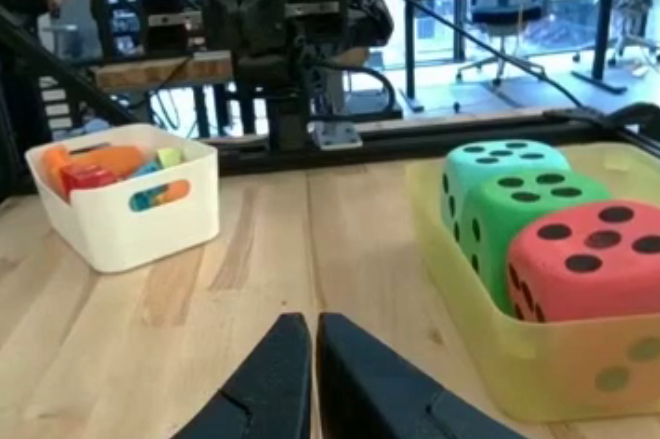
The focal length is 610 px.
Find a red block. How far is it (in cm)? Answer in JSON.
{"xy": [608, 259], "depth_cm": 28.8}
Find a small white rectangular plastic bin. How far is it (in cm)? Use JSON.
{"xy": [121, 239], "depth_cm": 51.3}
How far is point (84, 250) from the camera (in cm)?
54.3
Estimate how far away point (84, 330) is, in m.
0.449
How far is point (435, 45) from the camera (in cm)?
438.8
